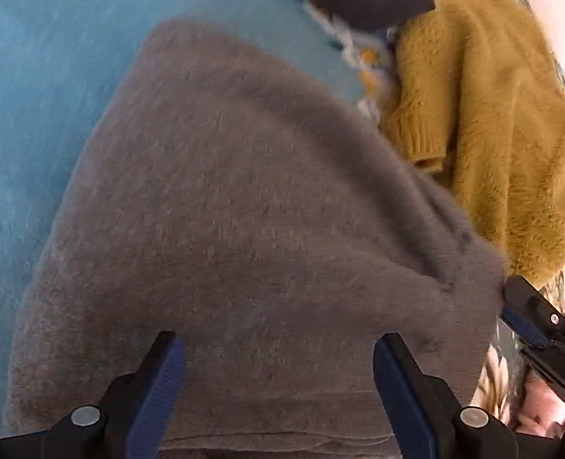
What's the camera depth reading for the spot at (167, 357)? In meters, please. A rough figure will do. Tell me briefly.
0.10m, roughly.
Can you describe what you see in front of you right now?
A folded grey-brown piece of soft fabric fills most of the view, lying on a blue surface with my gripper's dark fingers in front of it. To the upper right is a mustard-yellow knitted item, with some patterned fabric partly visible around it. A bit of something dark shows at the top edge, and something pink is at the lower right.
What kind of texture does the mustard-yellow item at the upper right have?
A soft, knitted texture
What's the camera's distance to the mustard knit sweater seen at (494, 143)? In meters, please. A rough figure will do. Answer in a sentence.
I'd say 0.26m.
